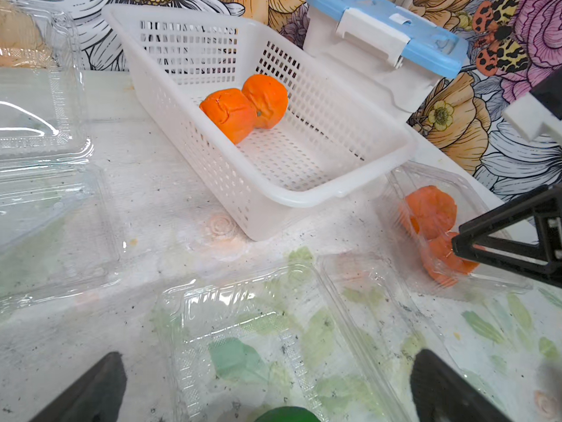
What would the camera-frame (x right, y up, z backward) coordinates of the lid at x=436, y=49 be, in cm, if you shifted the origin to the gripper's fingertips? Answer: (21.6, 24.0, -29.0)
